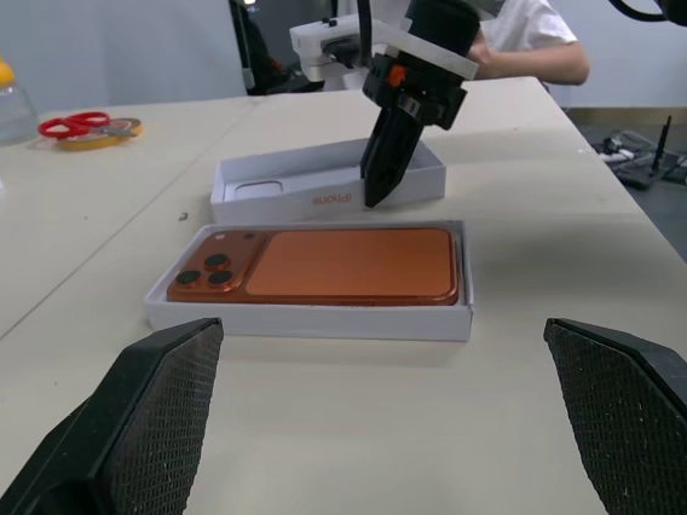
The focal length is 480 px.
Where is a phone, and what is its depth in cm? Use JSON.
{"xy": [425, 277], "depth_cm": 25.0}
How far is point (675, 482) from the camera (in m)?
0.06
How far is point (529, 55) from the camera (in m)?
1.05
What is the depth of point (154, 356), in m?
0.07
